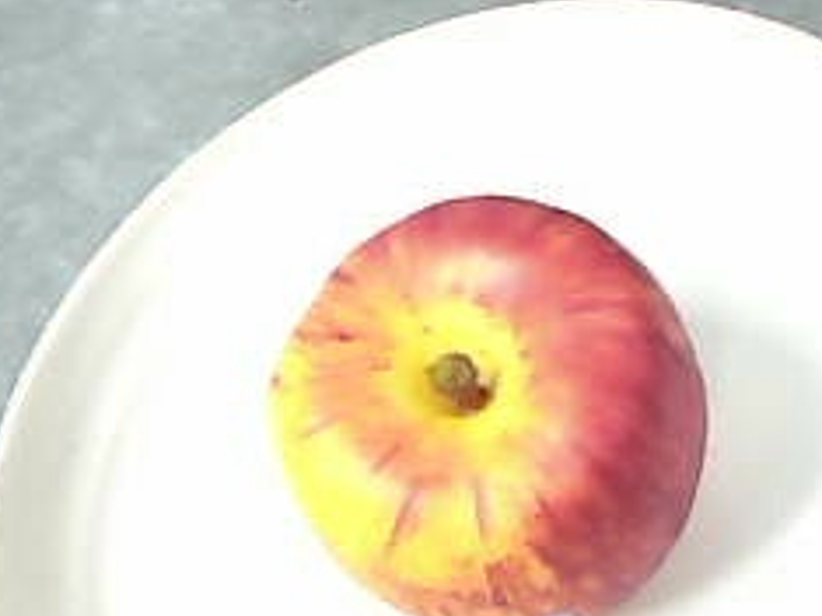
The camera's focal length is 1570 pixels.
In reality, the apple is 70 millimeters wide.
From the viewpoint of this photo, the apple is 241 millimeters away.
